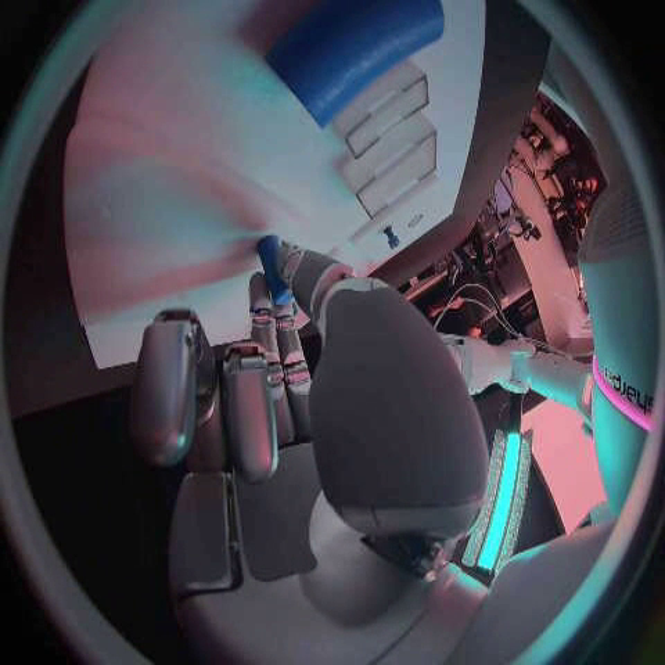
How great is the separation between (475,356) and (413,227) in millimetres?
287

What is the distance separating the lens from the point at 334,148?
0.094 metres

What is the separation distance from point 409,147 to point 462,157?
0.115 m

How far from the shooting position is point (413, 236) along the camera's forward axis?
10.77 inches

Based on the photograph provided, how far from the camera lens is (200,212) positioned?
0.078 meters

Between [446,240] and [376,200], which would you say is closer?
[376,200]

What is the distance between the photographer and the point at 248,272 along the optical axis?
0.152 meters

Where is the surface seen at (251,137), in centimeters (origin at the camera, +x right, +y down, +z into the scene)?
(-3.6, -7.3, 6.5)

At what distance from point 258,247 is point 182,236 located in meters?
0.057

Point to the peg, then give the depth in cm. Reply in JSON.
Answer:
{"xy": [272, 268], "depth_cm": 11.7}

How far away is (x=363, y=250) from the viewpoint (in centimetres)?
22.8

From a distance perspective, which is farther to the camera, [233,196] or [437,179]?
[437,179]

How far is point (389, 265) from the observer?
360mm

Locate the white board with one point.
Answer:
(165, 207)

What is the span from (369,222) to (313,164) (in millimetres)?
101

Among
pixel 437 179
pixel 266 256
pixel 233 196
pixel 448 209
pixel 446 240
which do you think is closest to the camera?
pixel 233 196

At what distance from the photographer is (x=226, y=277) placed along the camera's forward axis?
0.140m

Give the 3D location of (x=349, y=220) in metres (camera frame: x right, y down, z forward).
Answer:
(0.021, -0.086, 0.169)

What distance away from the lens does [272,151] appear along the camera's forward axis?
0.258ft
